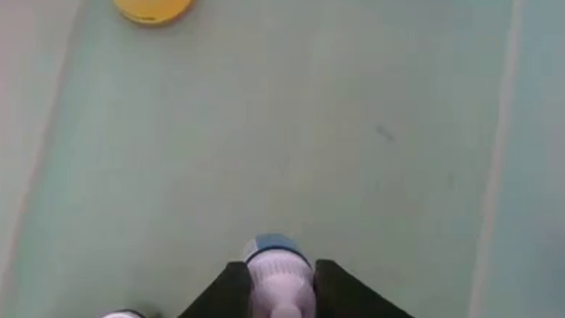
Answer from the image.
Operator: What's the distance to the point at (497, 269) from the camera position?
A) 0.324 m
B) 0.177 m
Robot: B
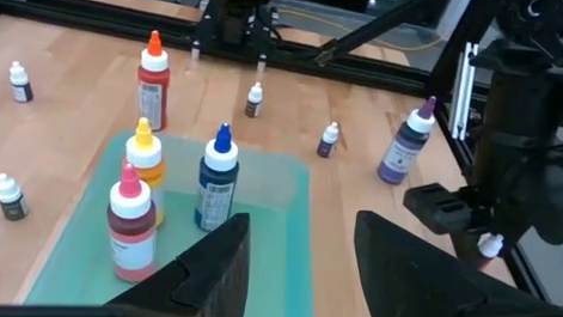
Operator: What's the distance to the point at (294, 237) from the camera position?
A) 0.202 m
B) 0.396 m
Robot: B
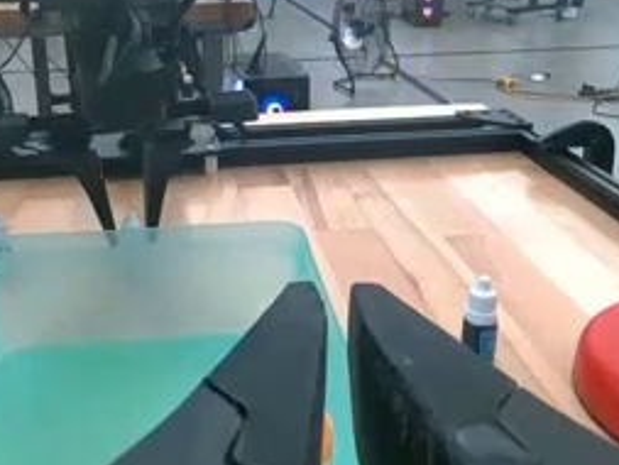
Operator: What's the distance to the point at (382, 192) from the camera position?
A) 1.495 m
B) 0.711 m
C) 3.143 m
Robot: B
